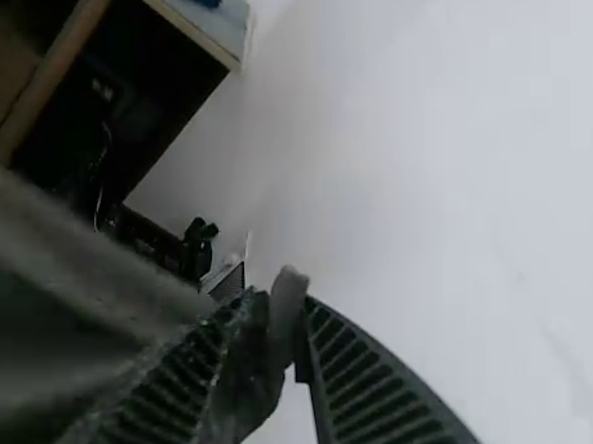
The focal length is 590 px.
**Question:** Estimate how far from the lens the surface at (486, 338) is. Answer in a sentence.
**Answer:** From where the picture was taken, the surface at (486, 338) is about 65.6 cm away.

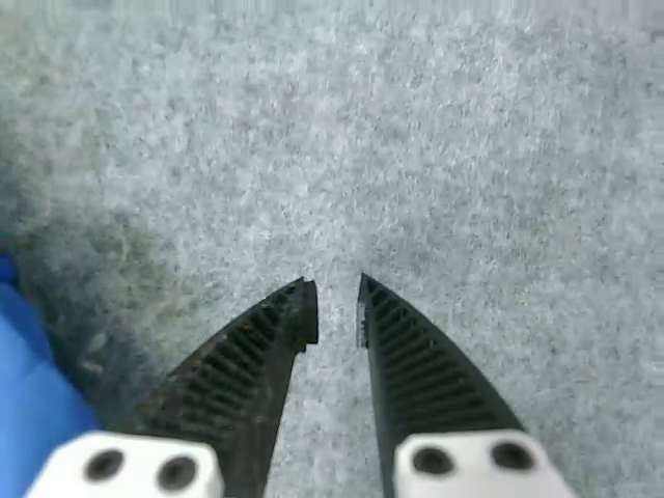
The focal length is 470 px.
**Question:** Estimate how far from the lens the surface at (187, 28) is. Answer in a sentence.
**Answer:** From where the picture was taken, the surface at (187, 28) is about 15.9 cm away.

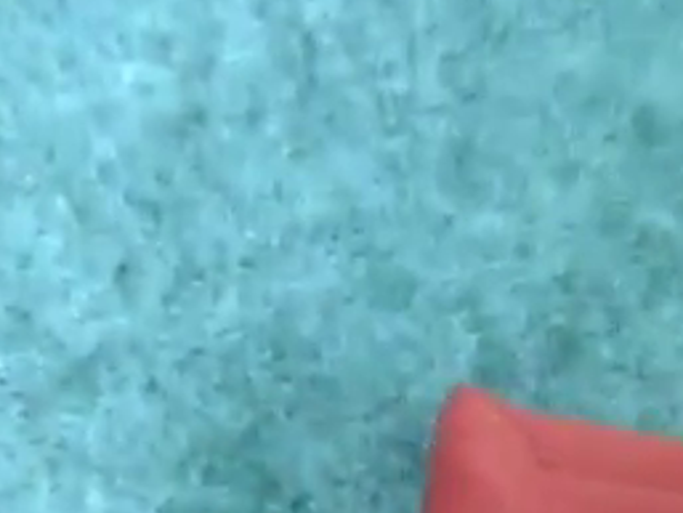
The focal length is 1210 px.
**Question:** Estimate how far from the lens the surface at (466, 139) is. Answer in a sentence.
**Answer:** From where the picture was taken, the surface at (466, 139) is about 12.1 cm away.

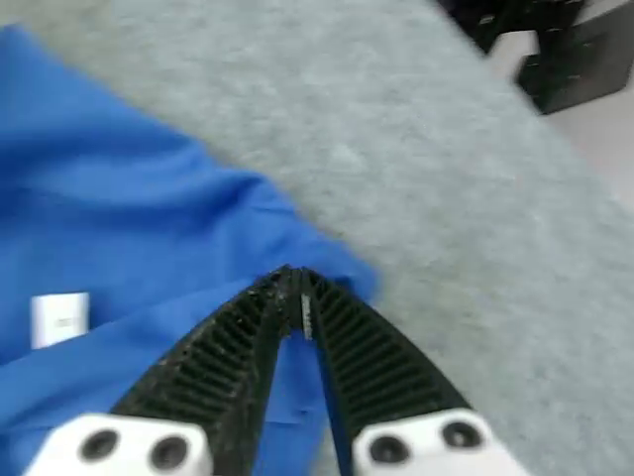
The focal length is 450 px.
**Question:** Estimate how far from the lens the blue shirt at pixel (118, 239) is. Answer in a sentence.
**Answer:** From where the picture was taken, the blue shirt at pixel (118, 239) is about 19.1 cm away.

